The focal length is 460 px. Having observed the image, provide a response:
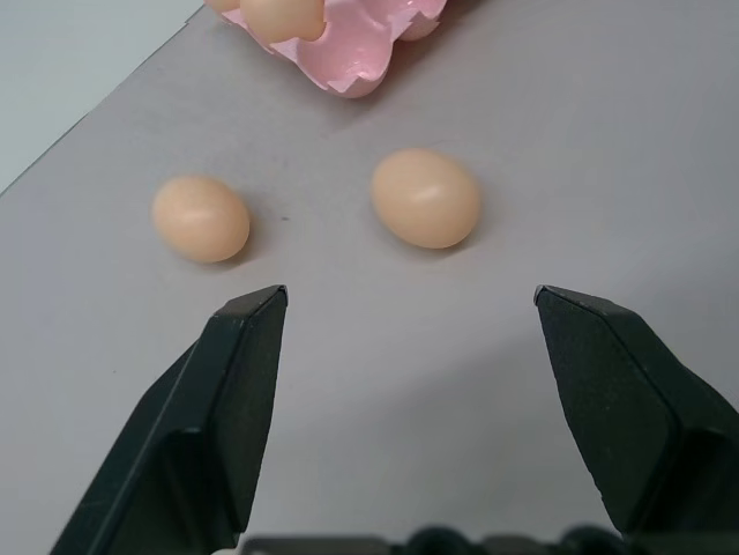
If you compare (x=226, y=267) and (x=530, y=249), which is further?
(x=226, y=267)

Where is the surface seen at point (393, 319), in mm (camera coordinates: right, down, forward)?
(9, 16, 188)

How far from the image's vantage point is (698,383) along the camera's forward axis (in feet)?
0.215

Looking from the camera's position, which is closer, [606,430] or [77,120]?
[606,430]

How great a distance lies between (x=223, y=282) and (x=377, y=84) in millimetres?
127

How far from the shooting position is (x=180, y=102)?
275 millimetres

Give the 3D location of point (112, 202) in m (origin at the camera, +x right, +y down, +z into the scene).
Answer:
(-0.146, -0.045, 0.255)

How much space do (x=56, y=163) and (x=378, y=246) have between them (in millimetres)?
222

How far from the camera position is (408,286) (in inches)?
7.59

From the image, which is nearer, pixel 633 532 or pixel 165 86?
pixel 633 532

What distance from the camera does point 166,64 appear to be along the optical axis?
29.2cm

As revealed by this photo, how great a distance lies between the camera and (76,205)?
0.261m

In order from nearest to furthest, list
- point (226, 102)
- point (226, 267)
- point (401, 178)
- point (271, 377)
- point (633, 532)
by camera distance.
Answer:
point (633, 532)
point (271, 377)
point (401, 178)
point (226, 267)
point (226, 102)

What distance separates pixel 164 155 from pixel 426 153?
0.532ft

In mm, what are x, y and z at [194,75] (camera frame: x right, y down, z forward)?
(-110, -129, 281)

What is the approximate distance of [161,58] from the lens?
29.6cm

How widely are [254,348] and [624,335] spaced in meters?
0.061

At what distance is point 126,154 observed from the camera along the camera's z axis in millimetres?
268

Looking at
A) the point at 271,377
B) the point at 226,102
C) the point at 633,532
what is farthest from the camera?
the point at 226,102

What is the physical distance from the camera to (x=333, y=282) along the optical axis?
202 mm

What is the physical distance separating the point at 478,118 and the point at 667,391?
0.184 meters

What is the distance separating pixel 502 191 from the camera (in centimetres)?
20.1

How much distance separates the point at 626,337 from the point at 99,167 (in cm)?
29.3
